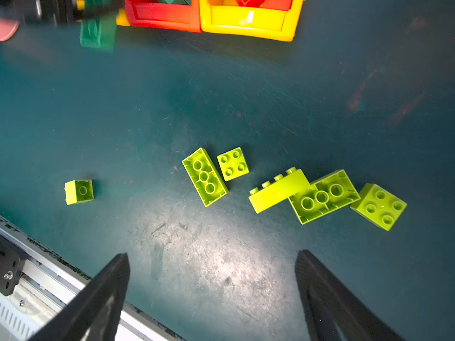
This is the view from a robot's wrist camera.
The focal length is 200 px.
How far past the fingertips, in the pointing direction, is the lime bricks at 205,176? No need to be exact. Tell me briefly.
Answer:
166 mm from the fingertips.
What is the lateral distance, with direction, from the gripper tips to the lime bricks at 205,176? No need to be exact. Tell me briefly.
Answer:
Close to 4 mm to the left.
